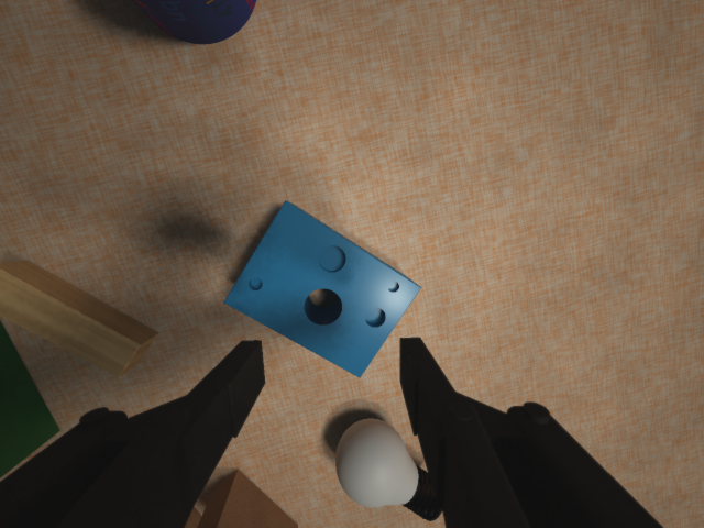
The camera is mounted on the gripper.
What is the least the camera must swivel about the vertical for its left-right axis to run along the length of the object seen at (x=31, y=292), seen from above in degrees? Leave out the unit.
35
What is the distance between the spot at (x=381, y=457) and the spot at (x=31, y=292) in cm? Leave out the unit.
22.4
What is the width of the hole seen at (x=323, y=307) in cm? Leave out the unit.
2.2
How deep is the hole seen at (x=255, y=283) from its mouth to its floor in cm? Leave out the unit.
0.5
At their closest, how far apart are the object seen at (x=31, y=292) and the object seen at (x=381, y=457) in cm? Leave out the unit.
14.0
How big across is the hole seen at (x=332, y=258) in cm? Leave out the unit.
1.5
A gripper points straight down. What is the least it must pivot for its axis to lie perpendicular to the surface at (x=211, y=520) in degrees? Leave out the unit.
90
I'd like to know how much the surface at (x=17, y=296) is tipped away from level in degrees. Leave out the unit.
0
